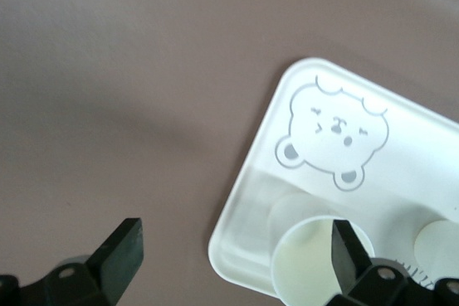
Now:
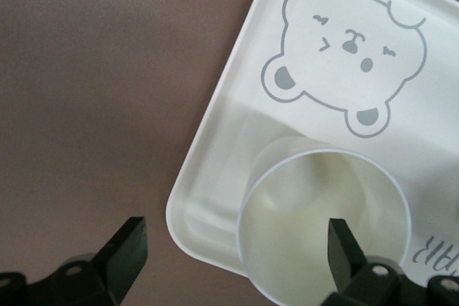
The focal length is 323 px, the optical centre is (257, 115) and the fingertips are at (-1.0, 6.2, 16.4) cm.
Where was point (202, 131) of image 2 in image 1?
[235, 191]
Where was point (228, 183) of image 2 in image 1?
[251, 226]
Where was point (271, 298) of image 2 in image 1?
out of view
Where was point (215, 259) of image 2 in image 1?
[242, 281]
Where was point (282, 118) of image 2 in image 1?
[290, 179]
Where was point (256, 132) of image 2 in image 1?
[271, 190]
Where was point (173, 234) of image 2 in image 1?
[214, 265]
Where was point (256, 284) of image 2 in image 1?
[283, 300]
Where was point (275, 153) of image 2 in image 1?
[285, 204]
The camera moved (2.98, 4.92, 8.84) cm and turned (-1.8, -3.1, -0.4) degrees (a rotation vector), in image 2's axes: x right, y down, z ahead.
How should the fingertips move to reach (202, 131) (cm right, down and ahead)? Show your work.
Same point in image 1: (235, 191)
Lens distortion: small
Without the rotation = (235, 191) rotated by (1.8, 3.1, 0.4) degrees = (252, 180)
Parallax in x = 252 − 202 = 50 px
Pixels from centre = 252 − 257 = -5 px
Depth = (focal length × move right − pixels from centre × move ahead) / parallax = (323 × 2.98 − (-5) × 8.84) / 50 = (962.54 − (-44.2)) / 50 = 1006.74 / 50 = 20.1 cm
Right of the camera = (x − centre x) × depth / focal length = (202 − 257) × 20.1 / 323 = -3.4 cm
Down from the camera = (y − centre y) × depth / focal length = (131 − 115) × 20.1 / 323 = 1.0 cm
Offset = (right, down, depth) − fingertips = (-3.4, 1.0, 20.1) − (-1.0, 6.2, 16.4) = (-2.4, -5.2, 3.7) cm
Would the fingertips close on that exact spot? no
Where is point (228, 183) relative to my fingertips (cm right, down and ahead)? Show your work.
Same point in image 1: (251, 226)
Lens distortion: small
Without the rotation = (251, 226) rotated by (1.8, 3.1, 0.4) degrees = (268, 215)
Parallax in x = 268 − 228 = 40 px
Pixels from centre = 268 − 257 = 11 px
Depth = (focal length × move right − pixels from centre × move ahead) / parallax = (323 × 2.98 − 11 × 8.84) / 40 = (962.54 − 97.24) / 40 = 865.3 / 40 = 21.6 cm
Right of the camera = (x − centre x) × depth / focal length = (228 − 257) × 21.6 / 323 = -1.9 cm
Down from the camera = (y − centre y) × depth / focal length = (183 − 115) × 21.6 / 323 = 4.5 cm
Offset = (right, down, depth) − fingertips = (-1.9, 4.5, 21.6) − (-1.0, 6.2, 16.4) = (-0.9, -1.7, 5.2) cm
Would the fingertips close on that exact spot? no
